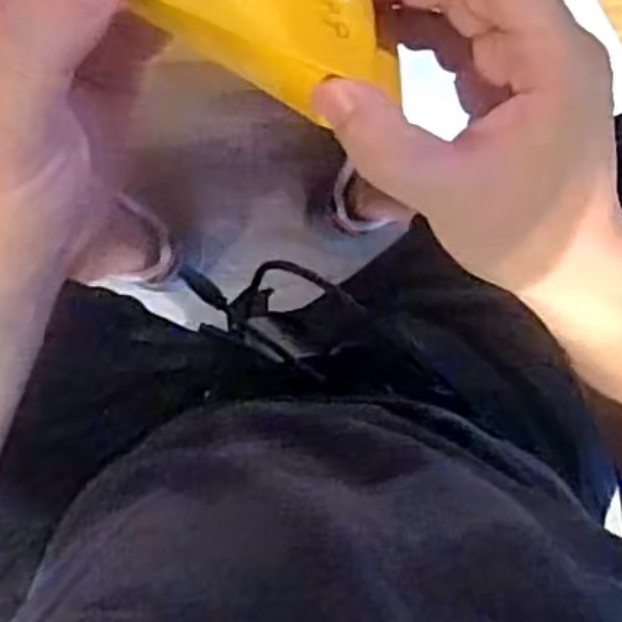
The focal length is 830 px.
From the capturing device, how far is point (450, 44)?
28.9 centimetres

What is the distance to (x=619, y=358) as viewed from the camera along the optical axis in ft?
0.974

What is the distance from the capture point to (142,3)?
0.215 metres

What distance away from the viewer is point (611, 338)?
29.1 cm

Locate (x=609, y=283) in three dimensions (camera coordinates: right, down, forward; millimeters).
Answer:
(102, -10, 275)

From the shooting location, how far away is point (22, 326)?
0.980 feet

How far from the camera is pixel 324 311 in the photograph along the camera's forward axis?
58.1cm

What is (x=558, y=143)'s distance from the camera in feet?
0.800

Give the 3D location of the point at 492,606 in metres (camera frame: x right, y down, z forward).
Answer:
(0.060, 0.094, 0.282)

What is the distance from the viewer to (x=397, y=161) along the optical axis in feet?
0.805

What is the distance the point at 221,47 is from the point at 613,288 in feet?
0.502

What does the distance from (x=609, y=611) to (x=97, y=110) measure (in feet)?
3.034

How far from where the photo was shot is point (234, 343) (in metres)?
0.528

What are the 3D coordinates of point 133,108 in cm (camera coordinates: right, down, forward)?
(-22.9, -26.6, 107.5)
